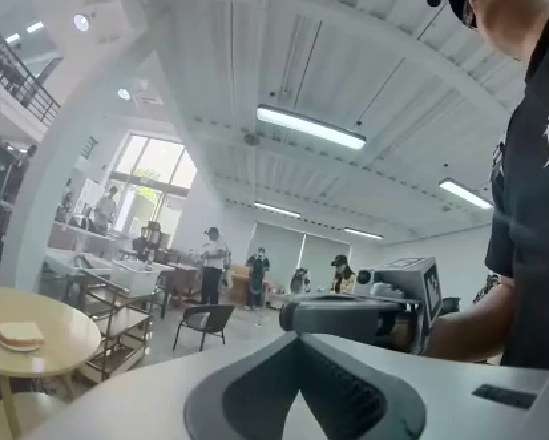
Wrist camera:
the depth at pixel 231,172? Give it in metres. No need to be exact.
3.9 m.
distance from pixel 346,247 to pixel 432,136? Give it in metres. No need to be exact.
3.0 m.
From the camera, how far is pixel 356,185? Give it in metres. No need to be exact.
3.2 m.
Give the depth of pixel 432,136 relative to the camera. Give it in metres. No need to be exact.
1.7 m.
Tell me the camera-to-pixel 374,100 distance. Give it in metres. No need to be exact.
1.6 m.
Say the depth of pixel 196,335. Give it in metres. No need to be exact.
2.2 m.
